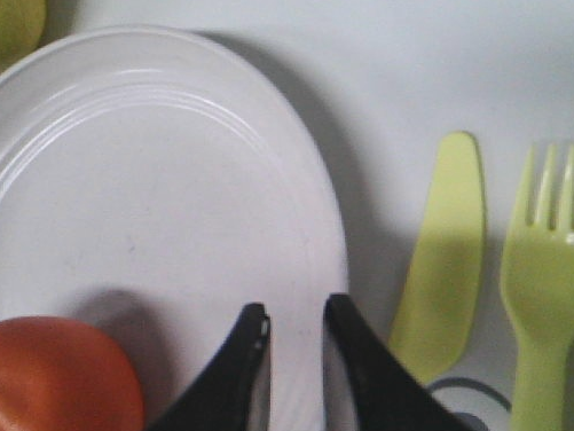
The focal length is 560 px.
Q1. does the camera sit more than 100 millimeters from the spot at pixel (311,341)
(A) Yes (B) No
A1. (A)

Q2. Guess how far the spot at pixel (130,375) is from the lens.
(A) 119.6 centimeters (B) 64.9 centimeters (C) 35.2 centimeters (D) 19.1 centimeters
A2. (D)

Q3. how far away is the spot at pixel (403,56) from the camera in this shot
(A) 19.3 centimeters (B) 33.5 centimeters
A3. (A)

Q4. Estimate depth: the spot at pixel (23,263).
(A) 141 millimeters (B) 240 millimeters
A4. (B)

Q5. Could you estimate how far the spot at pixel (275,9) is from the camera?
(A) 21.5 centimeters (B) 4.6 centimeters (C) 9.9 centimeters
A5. (A)

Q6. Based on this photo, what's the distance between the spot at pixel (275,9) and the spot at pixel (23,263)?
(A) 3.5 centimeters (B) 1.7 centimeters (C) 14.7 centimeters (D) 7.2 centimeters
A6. (C)

